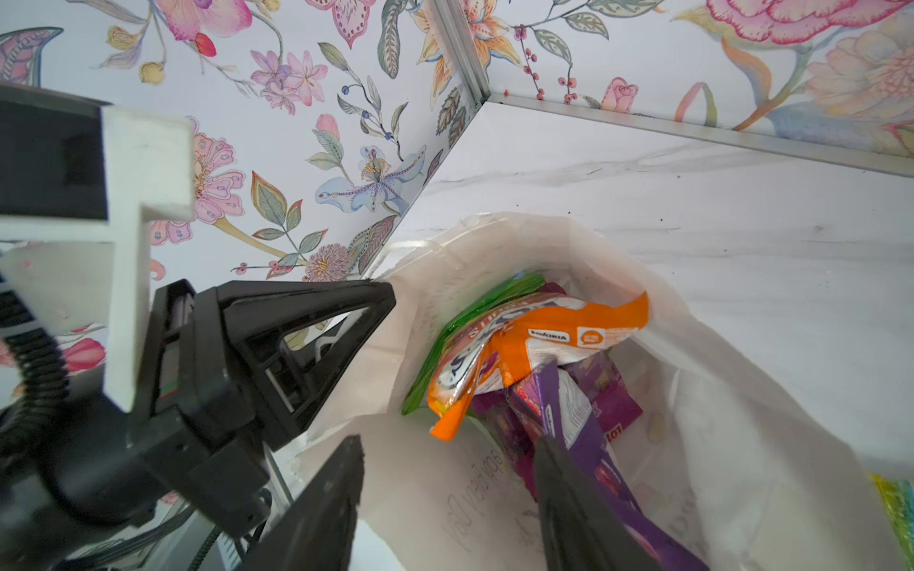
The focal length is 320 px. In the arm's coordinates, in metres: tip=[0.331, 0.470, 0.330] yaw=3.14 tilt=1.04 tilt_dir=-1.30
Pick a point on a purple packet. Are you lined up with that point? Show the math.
Purple packet: pixel (569, 421)
Going straight down, the gripper lands at: (569, 465)
Offset right in the picture ≈ 0.023 m
Offset up in the picture ≈ 0.021 m
Picture right, in the arm's axes = (cos(yaw), sin(yaw)) = (cos(3.14), sin(3.14)) = (-1.000, 0.002)
Picture up, in the arm's axes = (-sin(yaw), cos(yaw)) = (-0.002, -1.000)
Move = offset right × picture right + offset up × picture up = 0.023 × (-1.000, 0.002) + 0.021 × (-0.002, -1.000) = (-0.023, -0.021) m
New position = tip + move = (0.331, 0.470) + (-0.023, -0.021) = (0.308, 0.449) m
Distance to move = √((-0.023)² + (-0.021)²) = 0.031 m
Lined up (within 0.02 m)? 0.031 ≥ 0.02, so no
